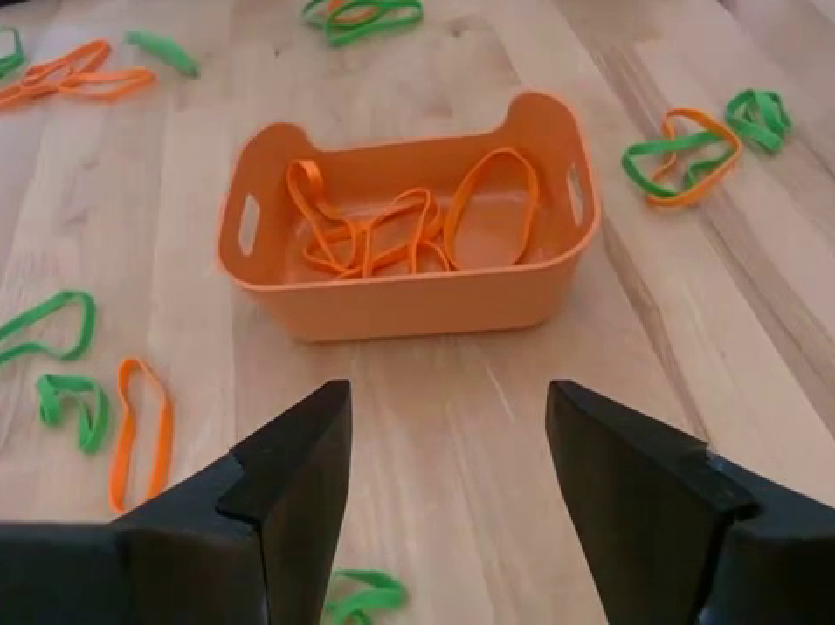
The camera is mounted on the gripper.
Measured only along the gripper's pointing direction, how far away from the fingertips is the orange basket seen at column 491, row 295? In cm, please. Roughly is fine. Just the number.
12
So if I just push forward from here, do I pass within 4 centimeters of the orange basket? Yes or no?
Yes
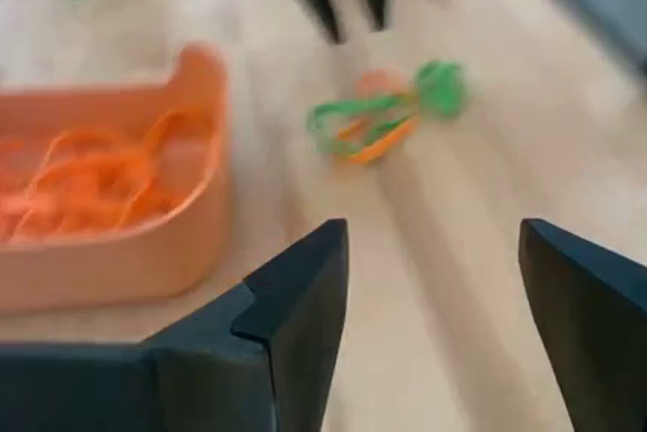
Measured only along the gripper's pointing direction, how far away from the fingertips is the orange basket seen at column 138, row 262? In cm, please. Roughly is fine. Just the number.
5
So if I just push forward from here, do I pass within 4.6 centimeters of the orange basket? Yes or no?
No
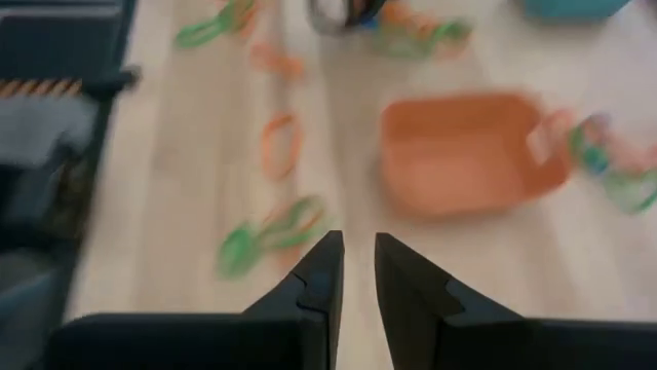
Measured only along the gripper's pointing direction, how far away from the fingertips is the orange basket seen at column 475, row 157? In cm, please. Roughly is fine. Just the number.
24
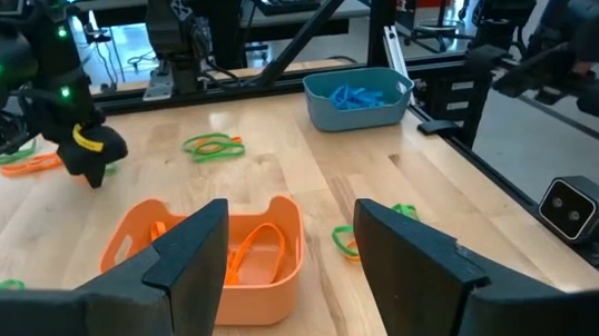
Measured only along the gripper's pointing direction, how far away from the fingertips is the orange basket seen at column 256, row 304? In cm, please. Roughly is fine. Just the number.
11
